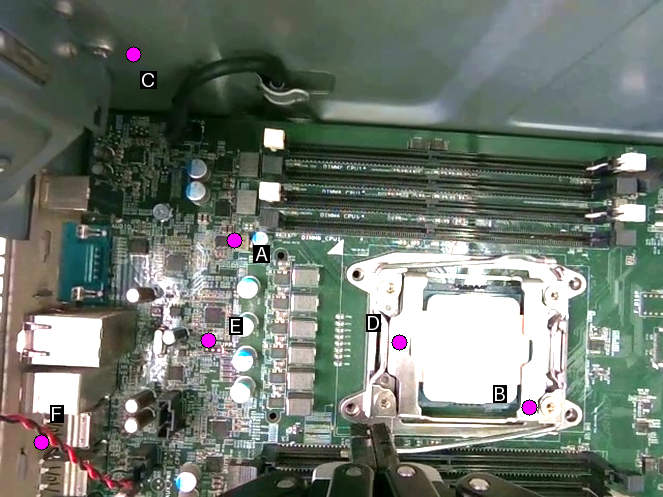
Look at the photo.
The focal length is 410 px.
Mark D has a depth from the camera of 16.5 centimeters.
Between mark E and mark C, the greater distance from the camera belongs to mark E.
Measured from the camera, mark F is 14.8 centimeters away.
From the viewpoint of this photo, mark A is 16.8 centimeters away.
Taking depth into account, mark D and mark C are 13.7 centimeters apart.
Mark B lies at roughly 16.6 centimeters from the camera.
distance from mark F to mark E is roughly 6.8 centimeters
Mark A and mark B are 13.9 centimeters apart.
